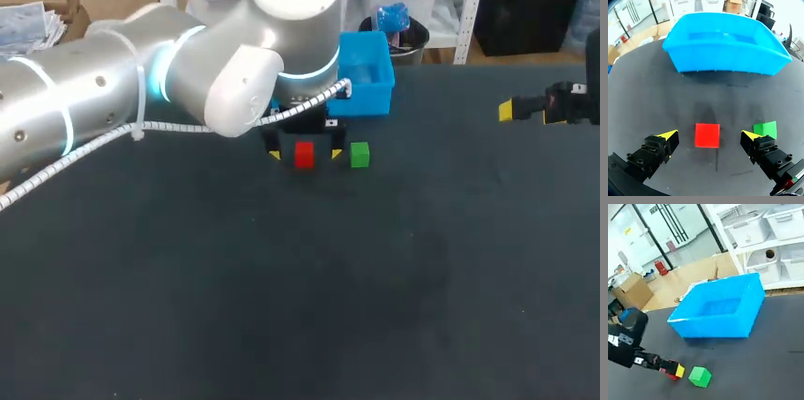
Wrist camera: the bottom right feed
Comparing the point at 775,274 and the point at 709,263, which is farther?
the point at 709,263

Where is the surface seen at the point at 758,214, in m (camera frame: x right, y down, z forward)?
(0.366, -0.704, 1.324)

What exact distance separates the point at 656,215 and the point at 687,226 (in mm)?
849

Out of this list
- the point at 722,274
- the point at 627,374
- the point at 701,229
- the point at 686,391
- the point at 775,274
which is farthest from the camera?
the point at 701,229

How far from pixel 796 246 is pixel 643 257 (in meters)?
4.16

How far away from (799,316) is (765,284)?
1.37 metres

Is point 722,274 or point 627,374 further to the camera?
point 722,274

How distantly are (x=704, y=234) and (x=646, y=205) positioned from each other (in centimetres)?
161.8

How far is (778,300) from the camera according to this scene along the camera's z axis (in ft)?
1.47

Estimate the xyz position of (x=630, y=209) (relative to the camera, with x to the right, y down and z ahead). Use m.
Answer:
(-1.937, -2.317, 3.932)

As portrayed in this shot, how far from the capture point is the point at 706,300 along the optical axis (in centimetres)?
61.5

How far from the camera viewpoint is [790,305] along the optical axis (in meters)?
0.41

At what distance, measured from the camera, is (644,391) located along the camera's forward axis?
1.429 ft

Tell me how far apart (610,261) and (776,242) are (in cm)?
430.9

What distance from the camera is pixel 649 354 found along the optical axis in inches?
12.69

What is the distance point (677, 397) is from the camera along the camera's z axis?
1.194 feet

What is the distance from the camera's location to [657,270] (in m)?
4.50

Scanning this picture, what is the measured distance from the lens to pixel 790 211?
43.06 inches

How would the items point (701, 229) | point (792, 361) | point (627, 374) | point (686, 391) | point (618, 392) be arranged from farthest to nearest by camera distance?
1. point (701, 229)
2. point (627, 374)
3. point (618, 392)
4. point (686, 391)
5. point (792, 361)

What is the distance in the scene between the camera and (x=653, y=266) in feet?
15.76

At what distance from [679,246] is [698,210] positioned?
1.00 meters

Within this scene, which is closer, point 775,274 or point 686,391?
point 686,391

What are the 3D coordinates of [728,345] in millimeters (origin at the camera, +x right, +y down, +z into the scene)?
(50, 98, 411)
